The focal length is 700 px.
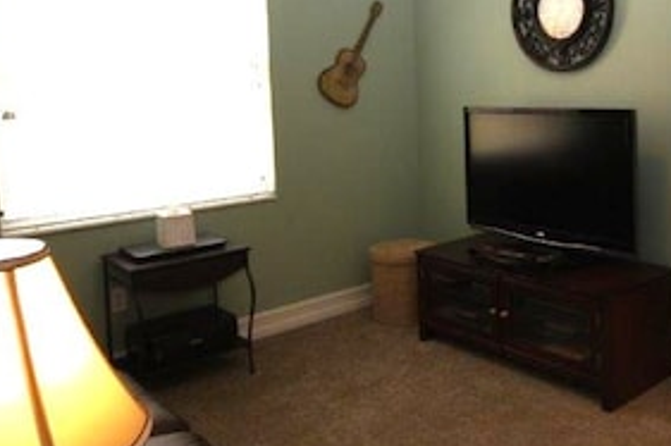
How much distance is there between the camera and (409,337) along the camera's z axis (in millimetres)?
3873

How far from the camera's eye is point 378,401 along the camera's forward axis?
3.21 meters

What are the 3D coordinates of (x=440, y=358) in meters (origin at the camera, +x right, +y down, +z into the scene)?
(0.54, 0.66, 3.56)

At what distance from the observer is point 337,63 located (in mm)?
4059

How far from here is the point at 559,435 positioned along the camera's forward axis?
274 cm

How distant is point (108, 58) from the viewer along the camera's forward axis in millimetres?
3526

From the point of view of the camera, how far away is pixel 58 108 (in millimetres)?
3462

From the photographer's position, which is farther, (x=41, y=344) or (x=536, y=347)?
(x=536, y=347)

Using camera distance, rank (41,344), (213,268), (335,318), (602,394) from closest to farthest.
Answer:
(41,344) < (602,394) < (213,268) < (335,318)

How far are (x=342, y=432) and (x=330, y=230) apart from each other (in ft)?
4.81

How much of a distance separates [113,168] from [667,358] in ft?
9.04

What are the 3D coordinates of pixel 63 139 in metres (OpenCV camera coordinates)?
(-1.21, -0.41, 3.49)

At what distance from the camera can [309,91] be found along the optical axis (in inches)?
158

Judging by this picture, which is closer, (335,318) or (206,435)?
(206,435)

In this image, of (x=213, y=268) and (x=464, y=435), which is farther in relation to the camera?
(x=213, y=268)

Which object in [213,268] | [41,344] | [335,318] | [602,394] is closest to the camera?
[41,344]

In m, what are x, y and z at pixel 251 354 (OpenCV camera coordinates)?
(-0.37, 0.62, 3.73)

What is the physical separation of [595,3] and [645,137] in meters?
0.71

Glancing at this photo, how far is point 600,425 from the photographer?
277 cm

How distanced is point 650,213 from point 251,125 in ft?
7.07

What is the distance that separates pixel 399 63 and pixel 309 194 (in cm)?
100

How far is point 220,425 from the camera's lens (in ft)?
10.4

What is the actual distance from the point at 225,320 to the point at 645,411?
1.99 metres
